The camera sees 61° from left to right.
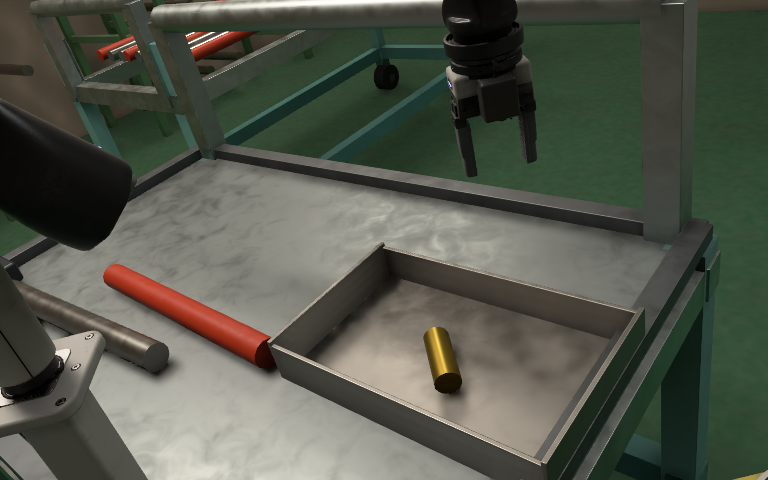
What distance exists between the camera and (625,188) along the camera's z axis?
2902 mm

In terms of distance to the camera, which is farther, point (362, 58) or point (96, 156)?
point (362, 58)

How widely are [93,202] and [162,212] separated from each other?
143.9 cm

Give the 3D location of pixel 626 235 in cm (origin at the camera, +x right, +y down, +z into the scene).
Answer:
(42.5, -0.8, 113.8)

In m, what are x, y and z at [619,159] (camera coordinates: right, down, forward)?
(1.136, -0.388, 3.129)

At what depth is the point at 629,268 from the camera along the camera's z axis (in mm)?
1061

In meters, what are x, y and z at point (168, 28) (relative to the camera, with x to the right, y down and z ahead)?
(-0.552, -0.541, 1.660)

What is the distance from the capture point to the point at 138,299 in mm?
1270

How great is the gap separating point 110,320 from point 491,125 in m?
2.937

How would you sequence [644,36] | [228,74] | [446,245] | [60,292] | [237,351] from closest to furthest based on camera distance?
[644,36] < [237,351] < [446,245] < [60,292] < [228,74]

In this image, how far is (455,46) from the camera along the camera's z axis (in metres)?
0.549

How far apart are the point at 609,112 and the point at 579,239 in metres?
2.678

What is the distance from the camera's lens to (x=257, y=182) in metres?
1.682

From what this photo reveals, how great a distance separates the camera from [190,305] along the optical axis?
45.98 inches

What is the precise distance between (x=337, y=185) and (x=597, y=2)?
2.563 feet

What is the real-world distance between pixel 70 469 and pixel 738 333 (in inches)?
84.24

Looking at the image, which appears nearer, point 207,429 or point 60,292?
point 207,429

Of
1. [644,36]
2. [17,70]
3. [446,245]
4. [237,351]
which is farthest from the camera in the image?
[17,70]

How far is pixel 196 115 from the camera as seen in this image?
5.928 feet

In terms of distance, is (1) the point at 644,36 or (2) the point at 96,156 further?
(1) the point at 644,36

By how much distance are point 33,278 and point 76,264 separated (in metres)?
0.101

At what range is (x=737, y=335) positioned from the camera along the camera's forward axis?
2045 mm

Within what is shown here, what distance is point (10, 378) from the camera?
0.317 m
